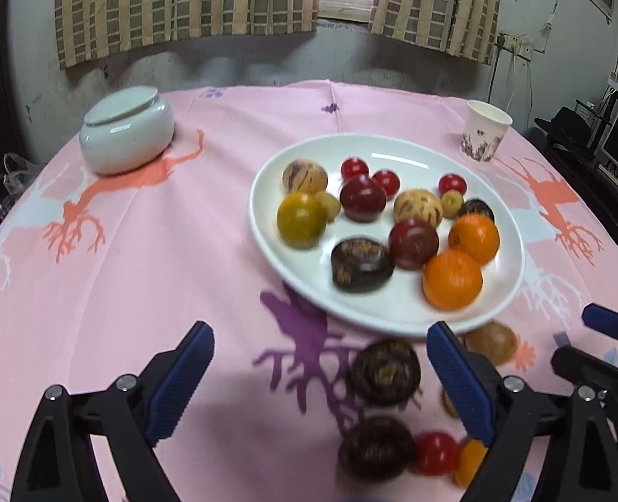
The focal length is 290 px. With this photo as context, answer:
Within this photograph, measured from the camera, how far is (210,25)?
62.6 cm

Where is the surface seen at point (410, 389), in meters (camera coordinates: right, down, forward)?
(0.059, 0.082, 0.150)

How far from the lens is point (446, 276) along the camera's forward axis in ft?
0.592

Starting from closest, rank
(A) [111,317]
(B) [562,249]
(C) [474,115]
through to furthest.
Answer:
(A) [111,317]
(B) [562,249]
(C) [474,115]

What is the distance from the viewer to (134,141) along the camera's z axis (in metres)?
0.284

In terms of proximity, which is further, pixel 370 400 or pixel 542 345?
pixel 542 345

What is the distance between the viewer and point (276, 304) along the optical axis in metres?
0.196

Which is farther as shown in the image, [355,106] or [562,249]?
[355,106]

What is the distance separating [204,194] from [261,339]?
16.7 cm

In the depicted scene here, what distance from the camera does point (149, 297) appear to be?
19.5 cm

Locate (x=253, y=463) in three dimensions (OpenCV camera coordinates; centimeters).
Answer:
(-3.3, 12.2, 13.1)

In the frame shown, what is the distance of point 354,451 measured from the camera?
5.04 inches

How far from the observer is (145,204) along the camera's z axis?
264mm

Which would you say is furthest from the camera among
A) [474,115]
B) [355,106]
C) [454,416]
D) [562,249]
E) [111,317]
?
[355,106]

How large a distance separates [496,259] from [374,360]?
16.3cm

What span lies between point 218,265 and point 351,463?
16.8cm

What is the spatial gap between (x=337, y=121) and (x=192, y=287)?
1.035 ft

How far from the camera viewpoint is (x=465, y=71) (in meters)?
0.836

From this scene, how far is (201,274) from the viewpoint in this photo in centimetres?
21.3

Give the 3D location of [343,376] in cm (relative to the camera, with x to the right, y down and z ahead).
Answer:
(2.1, 7.9, 16.9)

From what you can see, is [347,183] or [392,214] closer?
[347,183]

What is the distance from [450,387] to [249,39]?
3.341ft

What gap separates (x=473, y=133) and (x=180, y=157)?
0.395 meters
